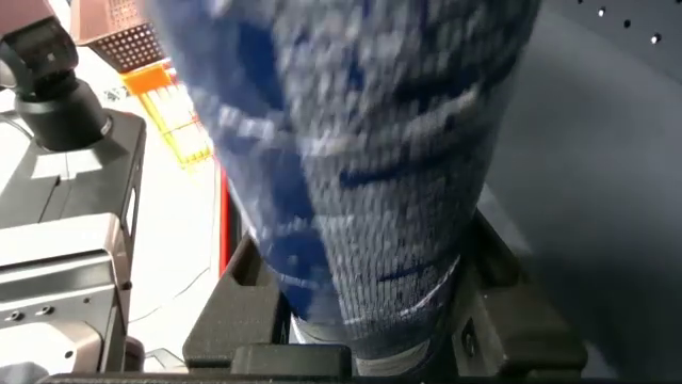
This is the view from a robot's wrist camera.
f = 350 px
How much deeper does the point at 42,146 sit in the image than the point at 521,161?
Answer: ~0.238 m
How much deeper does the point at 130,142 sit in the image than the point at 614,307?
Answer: ~0.332 m
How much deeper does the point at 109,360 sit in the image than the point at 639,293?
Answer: ~0.147 m
